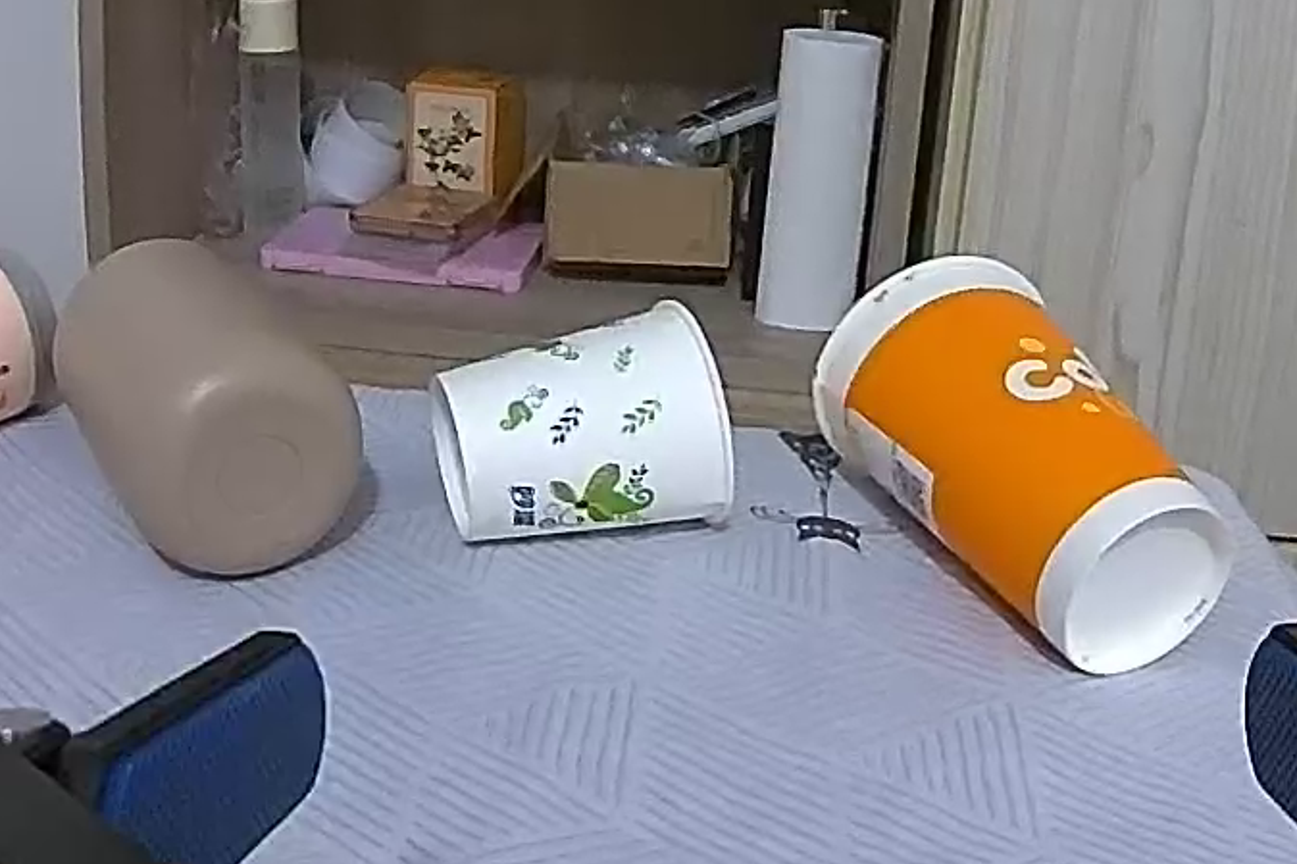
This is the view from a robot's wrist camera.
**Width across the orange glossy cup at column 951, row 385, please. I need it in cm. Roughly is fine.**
around 7cm

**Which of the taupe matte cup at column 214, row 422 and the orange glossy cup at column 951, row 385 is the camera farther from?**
the orange glossy cup

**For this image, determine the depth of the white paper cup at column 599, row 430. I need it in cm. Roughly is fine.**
around 42cm

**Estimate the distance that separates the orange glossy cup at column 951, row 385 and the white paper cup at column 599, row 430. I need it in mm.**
around 107mm

